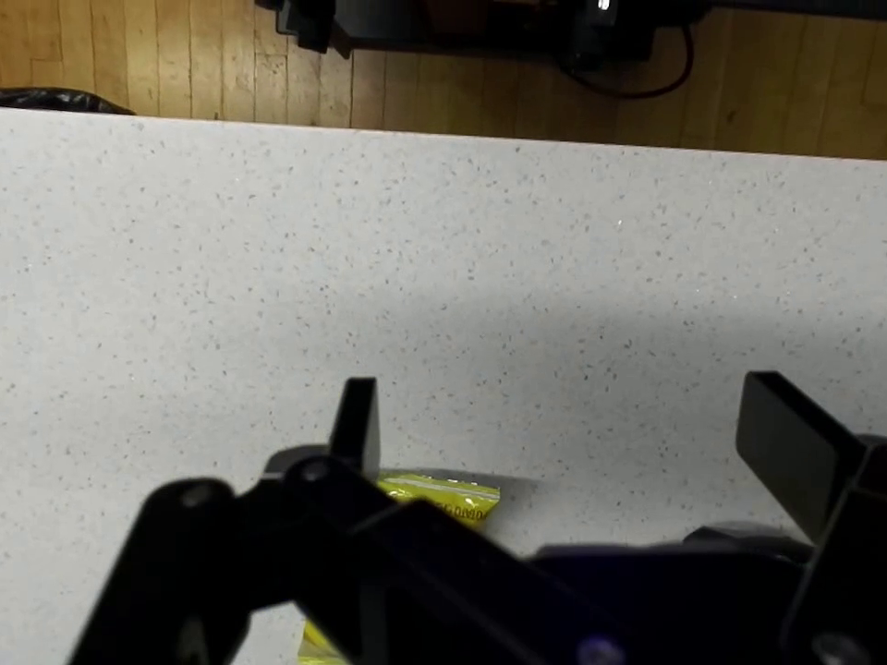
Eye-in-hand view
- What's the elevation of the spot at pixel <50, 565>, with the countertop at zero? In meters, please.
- 0.000 m
